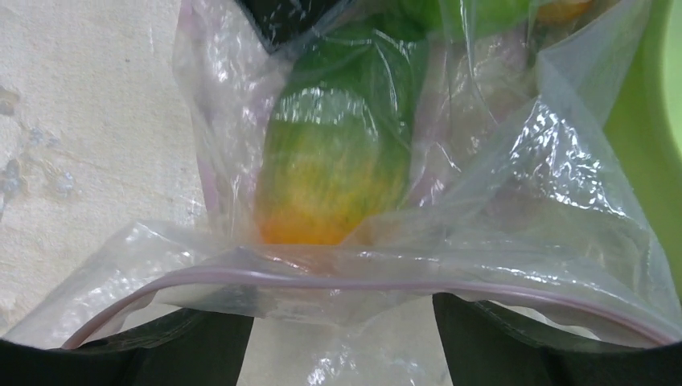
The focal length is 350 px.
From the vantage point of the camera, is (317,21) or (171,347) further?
(317,21)

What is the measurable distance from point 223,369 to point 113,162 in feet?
0.39

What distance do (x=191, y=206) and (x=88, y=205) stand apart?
0.05m

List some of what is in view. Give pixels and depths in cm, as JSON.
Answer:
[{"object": "zip-top bag", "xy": [523, 161], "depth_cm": 17.6}, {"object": "desk", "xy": [80, 121], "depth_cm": 16.5}, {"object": "fake food", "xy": [330, 185], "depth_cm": 13.8}]

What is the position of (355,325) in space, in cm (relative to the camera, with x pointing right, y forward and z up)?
(0.5, 18.2, -6.7)

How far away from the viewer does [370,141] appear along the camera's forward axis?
0.455ft

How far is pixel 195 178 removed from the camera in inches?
6.76

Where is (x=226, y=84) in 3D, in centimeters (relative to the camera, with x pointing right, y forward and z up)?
(-5.8, 16.7, 5.4)

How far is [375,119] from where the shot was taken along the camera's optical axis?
0.455 feet

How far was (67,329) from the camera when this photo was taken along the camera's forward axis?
181 mm

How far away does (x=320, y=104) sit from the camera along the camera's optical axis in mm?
136

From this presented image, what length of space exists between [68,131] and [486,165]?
0.677 ft

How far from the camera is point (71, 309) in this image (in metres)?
0.18

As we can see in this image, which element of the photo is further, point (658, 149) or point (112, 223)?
point (112, 223)

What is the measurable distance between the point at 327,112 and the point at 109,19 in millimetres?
119

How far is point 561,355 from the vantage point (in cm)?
6.2

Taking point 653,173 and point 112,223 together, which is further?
point 112,223

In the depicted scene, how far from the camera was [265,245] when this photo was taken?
0.14 m
